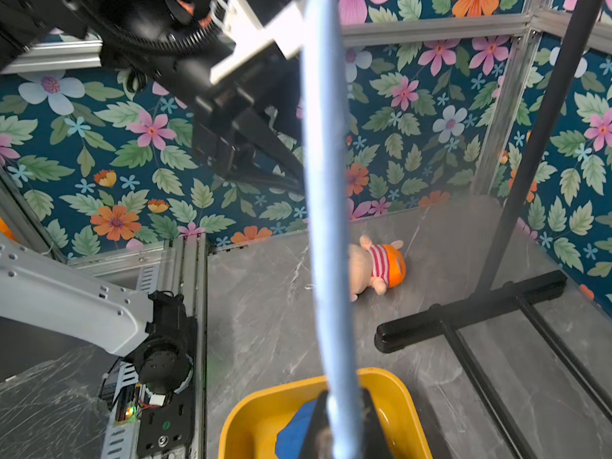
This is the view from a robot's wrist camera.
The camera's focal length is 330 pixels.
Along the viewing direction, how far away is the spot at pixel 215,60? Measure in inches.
10.1

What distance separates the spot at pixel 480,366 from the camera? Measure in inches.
20.6

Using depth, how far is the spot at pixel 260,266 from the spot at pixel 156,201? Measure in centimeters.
25.6

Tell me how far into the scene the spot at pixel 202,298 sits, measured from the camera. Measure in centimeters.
67.8

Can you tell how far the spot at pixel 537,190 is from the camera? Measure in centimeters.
69.3

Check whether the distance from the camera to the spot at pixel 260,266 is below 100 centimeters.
yes

